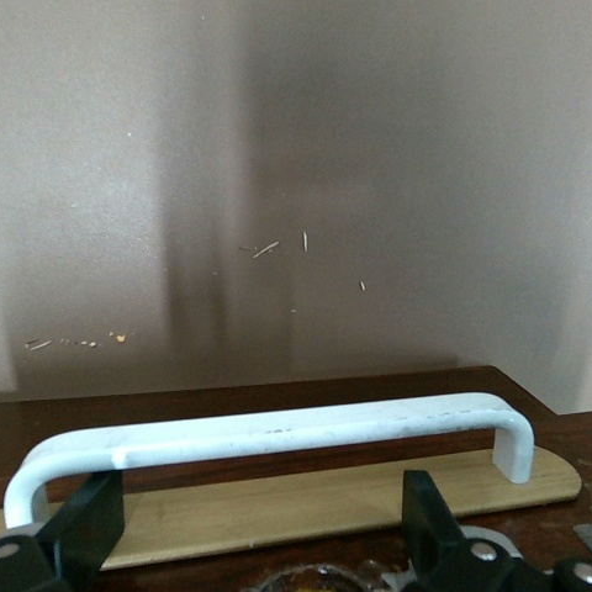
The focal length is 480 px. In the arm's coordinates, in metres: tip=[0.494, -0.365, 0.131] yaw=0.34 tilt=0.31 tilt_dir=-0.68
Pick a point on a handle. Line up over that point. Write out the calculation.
Handle: at (230, 437)
Going straight down, the gripper lands at: (237, 325)
Error right in the image ≈ -0.011 m
Error up in the image ≈ 0.027 m, after correcting for the viewing angle (in raw pixels, the point is below the landing spot)
Image right, in the arm's axes = (cos(yaw), sin(yaw)) = (cos(0.34), sin(0.34)) = (0.943, 0.333)
Image up, in the arm's axes = (-sin(yaw), cos(yaw)) = (-0.333, 0.943)
Move = error right × image right + error up × image up = -0.011 × (0.943, 0.333) + 0.027 × (-0.333, 0.943) = (-0.019, 0.022) m
Goal = tip + move = (0.494, -0.365) + (-0.019, 0.022) = (0.475, -0.343) m
Distance to move = √((-0.019)² + 0.022²) = 0.029 m
Lined up before moving (within 0.02 m)? 0.029 ≥ 0.02, so no
